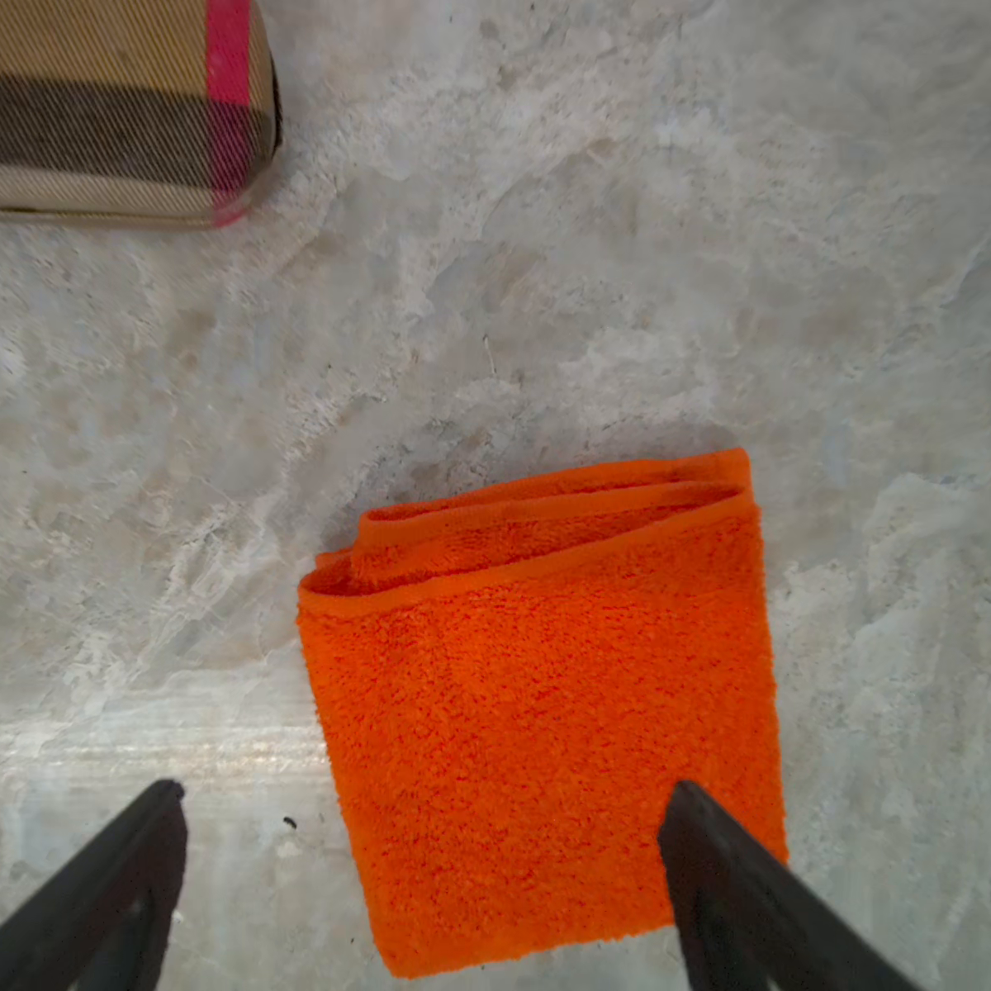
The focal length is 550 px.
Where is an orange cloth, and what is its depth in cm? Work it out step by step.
Pixel: (539, 648)
Edge pixels: (329, 755), (771, 669)
Size in pixels = sqrt((771 - 329)**2 + (755 - 669)**2) = 450 px
Real size ~ 13.4 cm
Distance from the camera = focal length * real size / size in pixels = 550 * 13.4 / 450 = 16.4 cm
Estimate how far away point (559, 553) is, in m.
0.161
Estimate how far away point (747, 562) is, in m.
0.164
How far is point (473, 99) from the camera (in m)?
0.169
